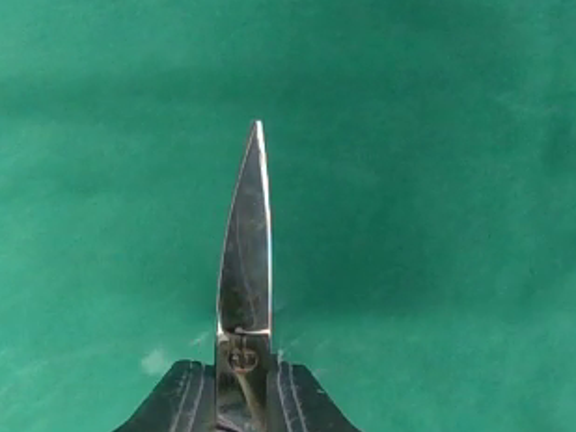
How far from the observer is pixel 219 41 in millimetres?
128

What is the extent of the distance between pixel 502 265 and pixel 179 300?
6.9cm

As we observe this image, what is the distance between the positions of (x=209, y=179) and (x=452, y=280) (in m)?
0.057

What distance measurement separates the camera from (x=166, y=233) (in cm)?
14.7

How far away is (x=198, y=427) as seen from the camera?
10.3cm

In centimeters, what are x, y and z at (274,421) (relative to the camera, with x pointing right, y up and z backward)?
(-0.2, -3.1, -11.0)

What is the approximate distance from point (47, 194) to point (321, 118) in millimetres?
54

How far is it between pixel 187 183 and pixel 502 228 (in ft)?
0.214

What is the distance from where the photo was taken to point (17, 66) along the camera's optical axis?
127 millimetres

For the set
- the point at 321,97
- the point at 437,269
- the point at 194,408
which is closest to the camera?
the point at 194,408

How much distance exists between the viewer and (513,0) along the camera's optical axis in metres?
0.130

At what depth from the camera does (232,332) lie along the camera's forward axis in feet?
0.426

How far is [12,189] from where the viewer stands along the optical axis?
0.138 metres

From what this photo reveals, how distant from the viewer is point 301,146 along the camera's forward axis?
0.140 metres

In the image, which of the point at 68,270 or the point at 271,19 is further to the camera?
the point at 68,270

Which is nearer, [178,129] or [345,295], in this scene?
[178,129]

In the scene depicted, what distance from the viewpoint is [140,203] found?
0.143 m

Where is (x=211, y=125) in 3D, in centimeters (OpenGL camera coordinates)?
(-1.4, 1.6, -13.6)

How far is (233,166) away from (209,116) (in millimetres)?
11

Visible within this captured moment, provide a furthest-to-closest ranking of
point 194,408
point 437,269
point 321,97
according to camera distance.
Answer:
point 437,269 → point 321,97 → point 194,408

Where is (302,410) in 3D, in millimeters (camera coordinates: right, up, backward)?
(2, -29, -109)

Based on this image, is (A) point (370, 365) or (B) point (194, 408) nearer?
(B) point (194, 408)

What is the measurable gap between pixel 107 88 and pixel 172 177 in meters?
0.021
